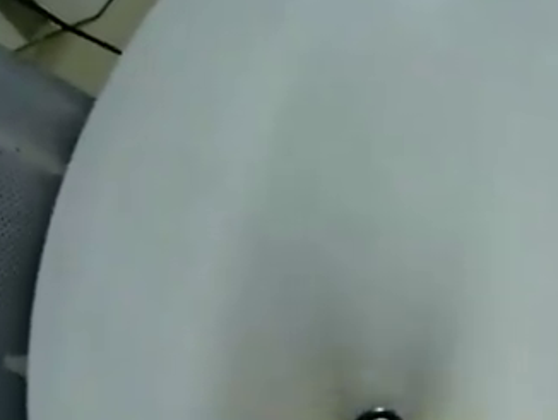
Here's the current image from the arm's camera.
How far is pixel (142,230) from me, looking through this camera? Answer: Approximately 16 cm.
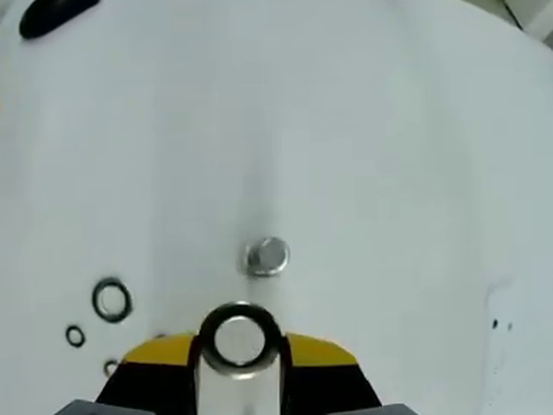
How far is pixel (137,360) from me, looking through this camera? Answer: Approximately 7 cm.
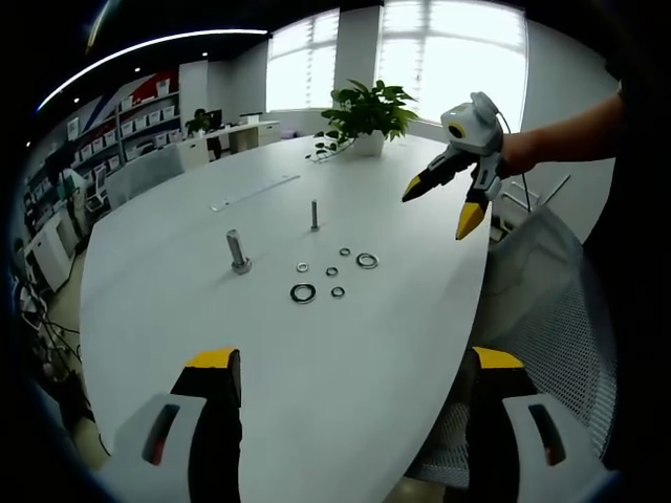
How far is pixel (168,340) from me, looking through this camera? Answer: Approximately 20 cm.
